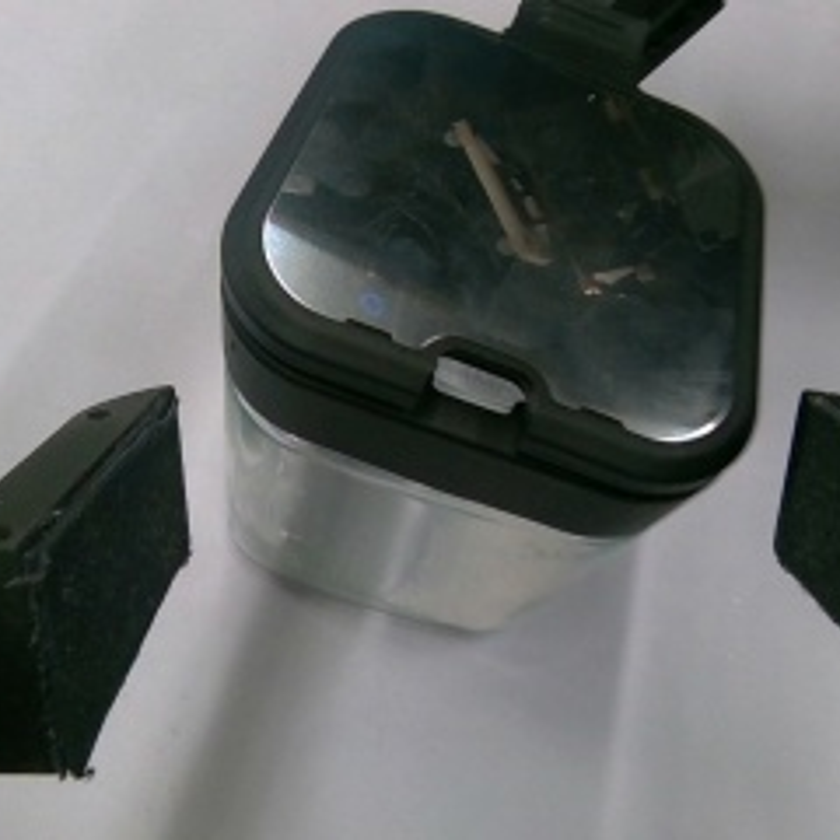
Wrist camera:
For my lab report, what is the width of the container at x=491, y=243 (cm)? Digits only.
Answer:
7.3
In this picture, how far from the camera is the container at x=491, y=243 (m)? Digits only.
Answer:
0.105
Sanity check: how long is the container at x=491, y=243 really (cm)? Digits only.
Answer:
10.3
